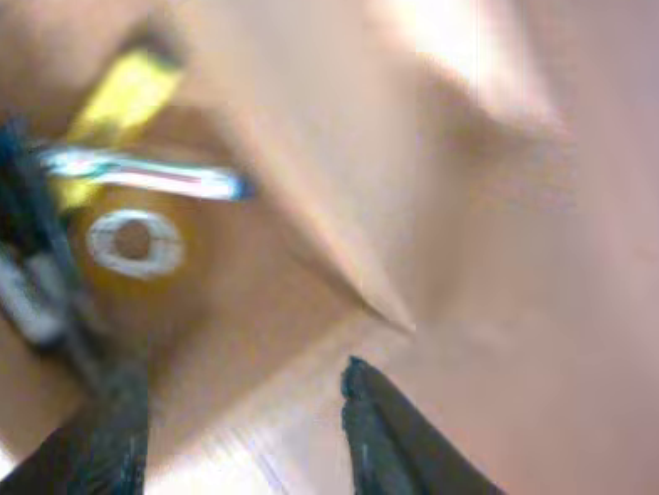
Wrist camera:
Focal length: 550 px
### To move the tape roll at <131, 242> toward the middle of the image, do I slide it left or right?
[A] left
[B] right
B

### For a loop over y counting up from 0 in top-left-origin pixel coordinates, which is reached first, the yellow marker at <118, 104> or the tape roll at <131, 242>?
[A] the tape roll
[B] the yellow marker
B

